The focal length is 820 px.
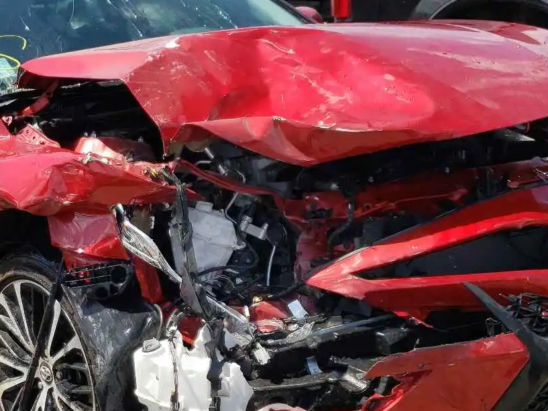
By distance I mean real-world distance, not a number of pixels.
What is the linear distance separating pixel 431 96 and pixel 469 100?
0.38ft

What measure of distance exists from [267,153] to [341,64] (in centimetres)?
34

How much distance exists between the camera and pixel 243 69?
2274 mm

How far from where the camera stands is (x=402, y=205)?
2338mm

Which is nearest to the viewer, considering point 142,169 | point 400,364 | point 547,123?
point 400,364

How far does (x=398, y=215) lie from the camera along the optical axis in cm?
231

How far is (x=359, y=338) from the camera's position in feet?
6.68

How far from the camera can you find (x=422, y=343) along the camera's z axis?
206cm

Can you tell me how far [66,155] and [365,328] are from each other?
0.96 meters

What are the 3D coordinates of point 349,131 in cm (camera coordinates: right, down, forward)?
(18, -18, 205)

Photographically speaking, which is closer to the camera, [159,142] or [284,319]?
[284,319]

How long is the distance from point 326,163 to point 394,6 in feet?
11.4

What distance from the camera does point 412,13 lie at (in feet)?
18.0

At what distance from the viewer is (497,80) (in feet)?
7.70

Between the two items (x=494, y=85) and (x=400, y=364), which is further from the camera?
(x=494, y=85)

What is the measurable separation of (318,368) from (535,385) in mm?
488

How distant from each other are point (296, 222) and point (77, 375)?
84 centimetres

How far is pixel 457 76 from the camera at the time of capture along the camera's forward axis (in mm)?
2292

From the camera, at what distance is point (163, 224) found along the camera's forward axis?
2.37 meters

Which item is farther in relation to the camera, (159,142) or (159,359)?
(159,142)

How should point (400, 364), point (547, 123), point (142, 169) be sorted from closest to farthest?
point (400, 364) → point (142, 169) → point (547, 123)

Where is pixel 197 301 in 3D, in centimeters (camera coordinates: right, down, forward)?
(-20, 25, 215)

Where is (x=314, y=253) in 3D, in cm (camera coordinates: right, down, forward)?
(11, 13, 225)
